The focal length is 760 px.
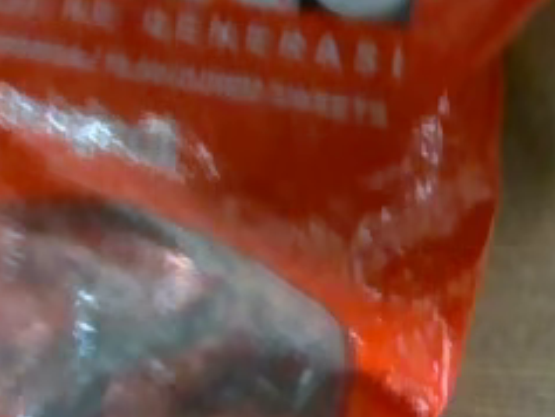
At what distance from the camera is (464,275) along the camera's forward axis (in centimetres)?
10.3

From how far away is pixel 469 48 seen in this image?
0.095 meters

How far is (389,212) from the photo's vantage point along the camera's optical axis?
0.329 ft

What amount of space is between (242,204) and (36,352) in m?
0.046

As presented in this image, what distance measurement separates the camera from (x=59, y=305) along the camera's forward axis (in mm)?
122

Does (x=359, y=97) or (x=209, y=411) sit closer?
(x=359, y=97)

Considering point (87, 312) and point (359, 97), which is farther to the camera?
point (87, 312)

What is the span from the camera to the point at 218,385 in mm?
117

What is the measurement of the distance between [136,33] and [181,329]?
0.044 m

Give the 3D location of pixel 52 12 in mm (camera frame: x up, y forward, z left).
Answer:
(28, 110, 32)

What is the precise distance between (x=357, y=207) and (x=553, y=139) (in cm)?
4.2

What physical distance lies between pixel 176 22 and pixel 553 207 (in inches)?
2.71

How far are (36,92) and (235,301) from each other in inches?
1.66

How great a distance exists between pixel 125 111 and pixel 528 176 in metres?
0.066

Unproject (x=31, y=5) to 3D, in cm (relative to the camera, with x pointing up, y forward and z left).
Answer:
(3.0, 11.1, 3.6)

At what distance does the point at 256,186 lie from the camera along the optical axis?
104mm

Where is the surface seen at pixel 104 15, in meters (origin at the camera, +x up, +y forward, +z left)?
(0.027, 0.107, 0.024)

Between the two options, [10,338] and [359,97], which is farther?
[10,338]

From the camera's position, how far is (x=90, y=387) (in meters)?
0.125

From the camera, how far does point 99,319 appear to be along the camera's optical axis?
120 mm

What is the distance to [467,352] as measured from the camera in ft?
0.453
